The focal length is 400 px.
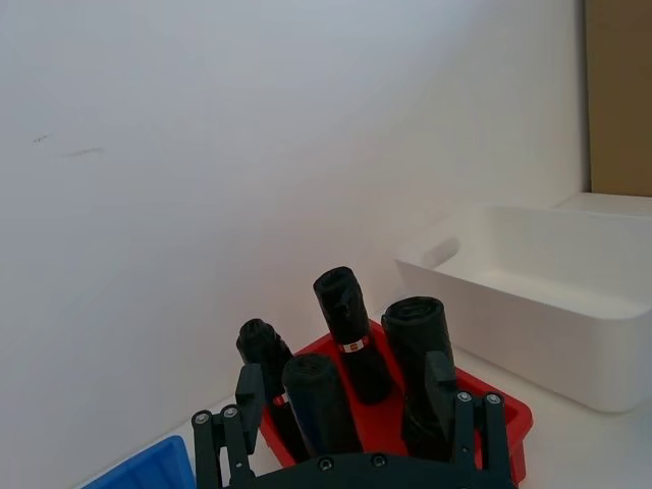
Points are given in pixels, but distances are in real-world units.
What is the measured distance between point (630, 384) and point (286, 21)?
0.523 meters

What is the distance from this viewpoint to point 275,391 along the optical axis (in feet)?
1.213

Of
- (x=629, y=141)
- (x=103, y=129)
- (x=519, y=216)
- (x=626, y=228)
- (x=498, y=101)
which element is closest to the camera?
(x=103, y=129)

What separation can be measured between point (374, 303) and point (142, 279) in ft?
1.122

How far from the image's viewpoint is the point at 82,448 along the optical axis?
464 millimetres

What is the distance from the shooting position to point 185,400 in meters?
0.517

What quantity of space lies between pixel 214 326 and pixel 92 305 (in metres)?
0.143

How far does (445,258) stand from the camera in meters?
0.601

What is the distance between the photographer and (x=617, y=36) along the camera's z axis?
0.704m

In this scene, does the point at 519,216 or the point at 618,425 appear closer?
the point at 618,425

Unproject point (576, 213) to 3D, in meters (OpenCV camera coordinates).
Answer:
(0.307, -0.032, 0.494)

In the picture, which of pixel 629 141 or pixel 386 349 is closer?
pixel 386 349

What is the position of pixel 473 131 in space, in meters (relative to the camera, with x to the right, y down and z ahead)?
(0.245, -0.181, 0.674)

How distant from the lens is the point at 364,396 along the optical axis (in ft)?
1.461

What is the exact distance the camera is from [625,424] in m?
0.355

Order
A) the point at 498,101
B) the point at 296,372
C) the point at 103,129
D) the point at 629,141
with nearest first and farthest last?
the point at 296,372
the point at 103,129
the point at 498,101
the point at 629,141

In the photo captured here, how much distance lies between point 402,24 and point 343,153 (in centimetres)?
20.6

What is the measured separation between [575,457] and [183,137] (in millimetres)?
499

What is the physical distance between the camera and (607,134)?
30.24 inches

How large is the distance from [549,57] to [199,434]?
33.34 inches

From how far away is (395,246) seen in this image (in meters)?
0.637

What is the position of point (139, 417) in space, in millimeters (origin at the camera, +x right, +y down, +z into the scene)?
(-233, 219, 490)
